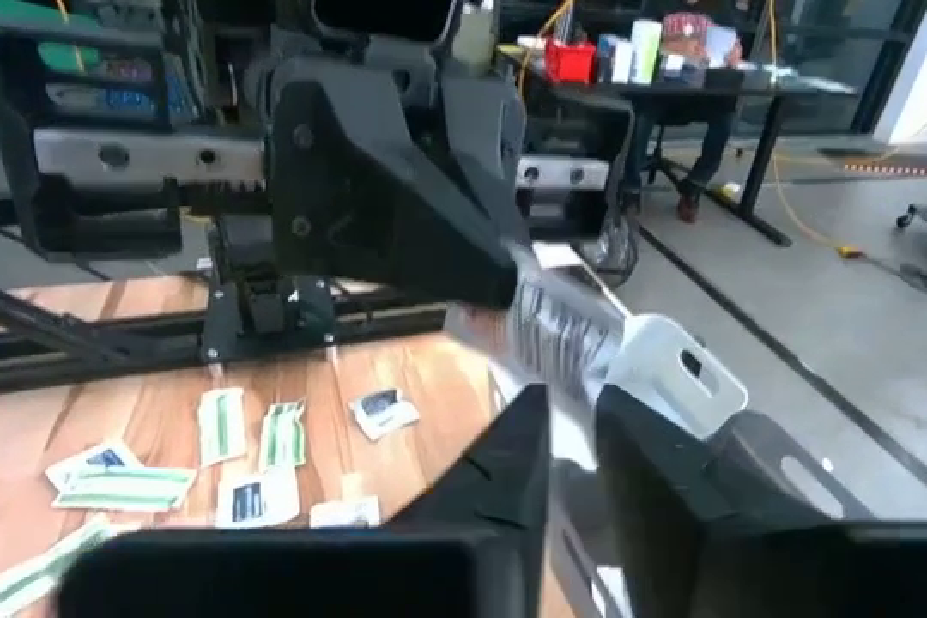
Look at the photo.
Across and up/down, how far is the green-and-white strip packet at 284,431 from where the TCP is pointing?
Left 22.0 centimetres; down 21.0 centimetres.
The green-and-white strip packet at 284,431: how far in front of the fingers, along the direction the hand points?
~31.1 centimetres.
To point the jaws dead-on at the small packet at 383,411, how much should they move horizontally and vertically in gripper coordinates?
Left 14.2 centimetres; down 21.1 centimetres.
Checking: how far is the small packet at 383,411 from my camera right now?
~50.9 centimetres.
